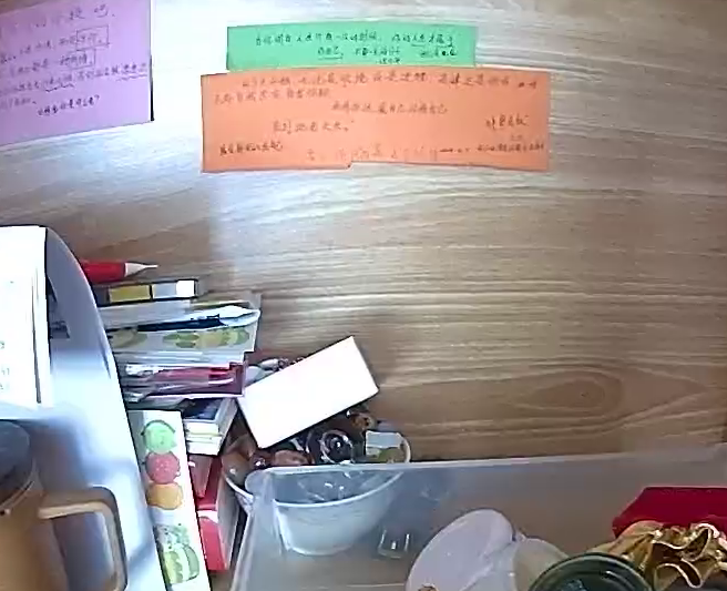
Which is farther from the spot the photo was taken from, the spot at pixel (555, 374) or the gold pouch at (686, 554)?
spot at pixel (555, 374)
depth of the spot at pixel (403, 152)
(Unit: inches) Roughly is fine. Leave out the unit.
16
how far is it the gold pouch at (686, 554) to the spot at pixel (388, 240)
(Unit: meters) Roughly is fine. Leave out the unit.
0.27
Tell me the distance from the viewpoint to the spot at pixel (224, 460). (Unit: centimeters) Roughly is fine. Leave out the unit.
36
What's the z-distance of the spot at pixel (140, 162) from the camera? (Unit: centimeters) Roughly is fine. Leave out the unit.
40
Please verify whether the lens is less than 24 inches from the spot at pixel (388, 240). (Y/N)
Y
